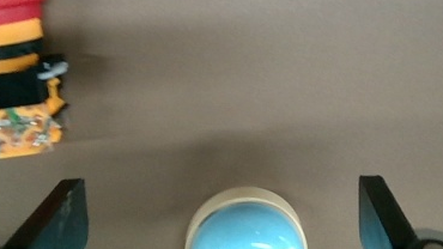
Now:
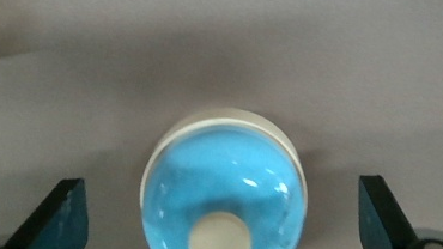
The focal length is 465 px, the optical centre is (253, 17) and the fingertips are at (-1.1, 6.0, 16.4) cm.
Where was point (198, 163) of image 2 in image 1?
[230, 231]
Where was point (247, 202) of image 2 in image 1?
out of view
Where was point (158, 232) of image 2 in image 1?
out of view
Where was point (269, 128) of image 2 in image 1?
[282, 204]
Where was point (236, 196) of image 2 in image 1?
out of view
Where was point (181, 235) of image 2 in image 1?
out of view
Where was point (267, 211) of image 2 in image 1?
out of view
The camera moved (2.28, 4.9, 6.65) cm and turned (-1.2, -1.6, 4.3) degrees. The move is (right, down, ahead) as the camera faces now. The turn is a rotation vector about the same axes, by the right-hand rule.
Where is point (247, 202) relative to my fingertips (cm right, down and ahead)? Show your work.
Same point in image 1: out of view, so can't triangulate
Estimated depth ≈ 15.1 cm
Right of the camera = (x − centre x) × depth / focal length = (247 − 253) × 15.1 / 465 = -0.2 cm
Down from the camera = (y − centre y) × depth / focal length = (202 − 17) × 15.1 / 465 = 6.0 cm
Offset = (right, down, depth) − fingertips = (-0.2, 6.0, 15.1) − (-1.1, 6.0, 16.4) = (0.9, 0.0, -1.3) cm
Between the fingers? yes
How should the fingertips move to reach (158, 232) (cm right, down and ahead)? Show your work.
Same point in image 1: out of view, so can't triangulate
Estimated depth ≈ 15.2 cm
Right of the camera = (x − centre x) × depth / focal length = (158 − 253) × 15.2 / 465 = -3.1 cm
Down from the camera = (y − centre y) × depth / focal length = (232 − 17) × 15.2 / 465 = 7.0 cm
Offset = (right, down, depth) − fingertips = (-3.1, 7.0, 15.2) − (-1.1, 6.0, 16.4) = (-2.0, 1.0, -1.2) cm
Between the fingers? maybe
